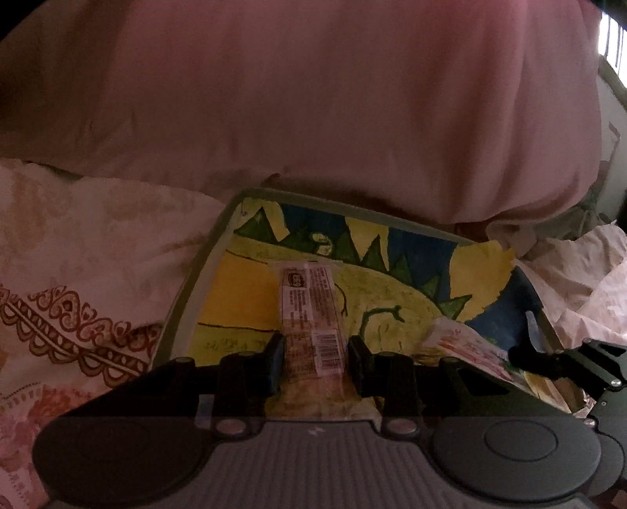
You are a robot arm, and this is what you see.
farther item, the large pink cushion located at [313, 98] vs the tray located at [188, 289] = the large pink cushion
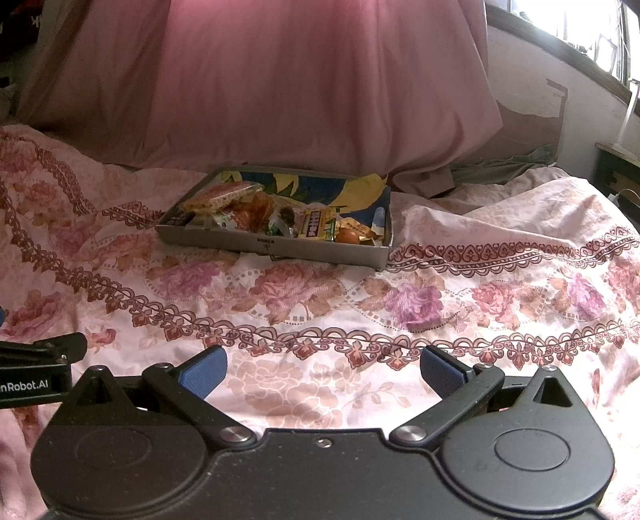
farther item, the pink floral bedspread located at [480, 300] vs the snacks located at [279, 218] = the snacks
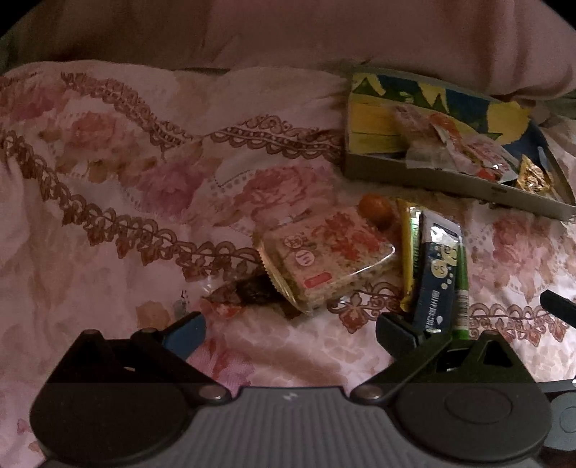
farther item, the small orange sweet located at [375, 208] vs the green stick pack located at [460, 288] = the small orange sweet
